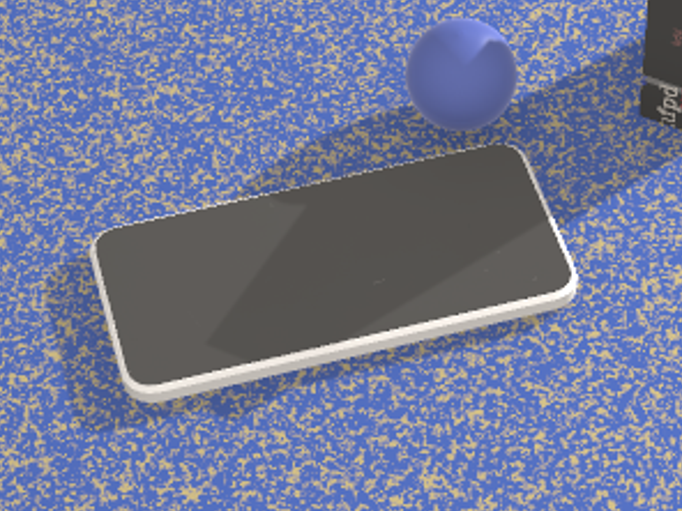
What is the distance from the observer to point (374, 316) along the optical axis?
2.467 feet

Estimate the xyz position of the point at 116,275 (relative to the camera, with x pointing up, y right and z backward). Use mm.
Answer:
(-7, -75, -769)

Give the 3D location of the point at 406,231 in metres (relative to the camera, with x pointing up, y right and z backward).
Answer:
(0.008, 0.022, -0.776)

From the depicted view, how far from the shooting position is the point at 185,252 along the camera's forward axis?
775 millimetres

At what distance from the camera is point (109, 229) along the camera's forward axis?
784 millimetres

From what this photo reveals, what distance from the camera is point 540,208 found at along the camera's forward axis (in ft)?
2.560

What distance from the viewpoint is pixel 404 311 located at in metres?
0.753

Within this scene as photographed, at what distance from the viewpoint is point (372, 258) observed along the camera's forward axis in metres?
0.769

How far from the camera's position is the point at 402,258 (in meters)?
0.768

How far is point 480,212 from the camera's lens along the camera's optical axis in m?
0.780

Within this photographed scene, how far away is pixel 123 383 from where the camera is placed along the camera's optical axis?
0.745m

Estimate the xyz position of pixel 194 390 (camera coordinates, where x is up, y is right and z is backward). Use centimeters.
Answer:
(-4.4, -4.8, -74.1)
